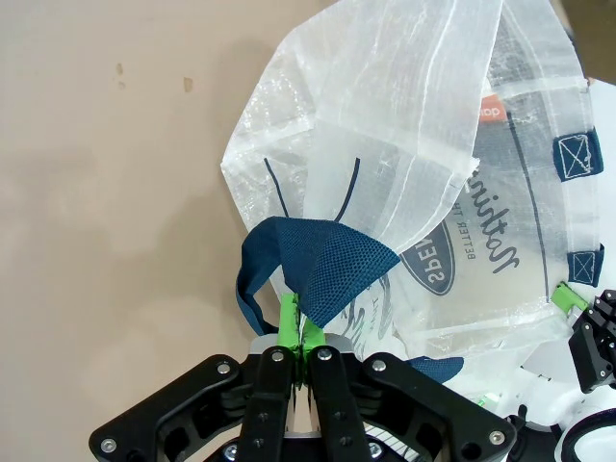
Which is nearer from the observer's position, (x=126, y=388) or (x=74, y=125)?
(x=74, y=125)

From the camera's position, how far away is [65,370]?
0.229 meters

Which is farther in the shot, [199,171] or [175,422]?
[199,171]

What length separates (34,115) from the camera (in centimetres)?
19.8

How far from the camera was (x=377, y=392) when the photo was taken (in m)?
0.098

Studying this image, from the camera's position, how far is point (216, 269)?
0.935ft

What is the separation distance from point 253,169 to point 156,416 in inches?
8.59

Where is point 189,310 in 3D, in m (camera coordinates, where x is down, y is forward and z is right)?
(0.062, 0.278, -0.100)

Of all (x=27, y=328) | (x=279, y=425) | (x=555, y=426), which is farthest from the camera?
(x=555, y=426)

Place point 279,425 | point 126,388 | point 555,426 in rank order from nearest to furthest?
point 279,425 → point 126,388 → point 555,426

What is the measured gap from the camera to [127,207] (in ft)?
0.803

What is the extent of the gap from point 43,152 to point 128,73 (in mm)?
91

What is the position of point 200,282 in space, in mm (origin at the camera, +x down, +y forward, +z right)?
(39, 280, -89)

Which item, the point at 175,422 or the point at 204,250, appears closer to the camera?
the point at 175,422

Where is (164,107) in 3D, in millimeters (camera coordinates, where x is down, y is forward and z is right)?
(-102, 248, -114)

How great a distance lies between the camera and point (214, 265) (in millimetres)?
284

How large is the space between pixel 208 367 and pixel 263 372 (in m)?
0.018

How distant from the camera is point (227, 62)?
10.46 inches

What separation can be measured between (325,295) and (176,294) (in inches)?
7.15

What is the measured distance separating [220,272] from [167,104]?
14.6cm

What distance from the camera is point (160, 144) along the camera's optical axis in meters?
0.251

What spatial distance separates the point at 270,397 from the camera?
0.088m

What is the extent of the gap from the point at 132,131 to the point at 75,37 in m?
0.100
